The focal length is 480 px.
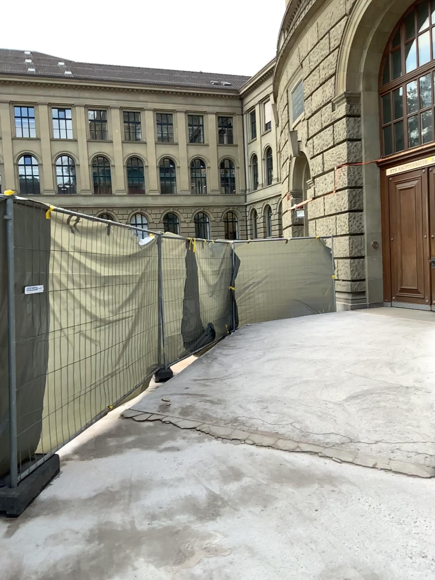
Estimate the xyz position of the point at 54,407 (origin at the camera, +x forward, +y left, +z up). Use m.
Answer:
(3.68, 1.25, -0.91)

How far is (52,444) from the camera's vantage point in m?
3.62

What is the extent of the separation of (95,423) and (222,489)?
6.09 feet

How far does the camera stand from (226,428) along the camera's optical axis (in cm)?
435

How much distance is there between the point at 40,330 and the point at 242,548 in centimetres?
190

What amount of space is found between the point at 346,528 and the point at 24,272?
252cm

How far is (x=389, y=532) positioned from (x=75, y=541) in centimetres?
174

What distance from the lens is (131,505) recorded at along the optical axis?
3.05 m

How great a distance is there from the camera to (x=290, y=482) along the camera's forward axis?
10.9 feet

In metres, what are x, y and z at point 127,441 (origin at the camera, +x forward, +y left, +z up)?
(4.15, 0.79, -1.32)

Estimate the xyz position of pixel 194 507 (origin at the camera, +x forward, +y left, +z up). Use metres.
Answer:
(3.01, 0.15, -1.37)

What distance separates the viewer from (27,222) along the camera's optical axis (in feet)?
10.4

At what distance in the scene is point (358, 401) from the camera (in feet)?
15.8

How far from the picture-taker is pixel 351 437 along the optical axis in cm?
402

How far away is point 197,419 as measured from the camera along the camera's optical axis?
4.61 meters

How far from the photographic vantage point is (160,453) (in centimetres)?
388
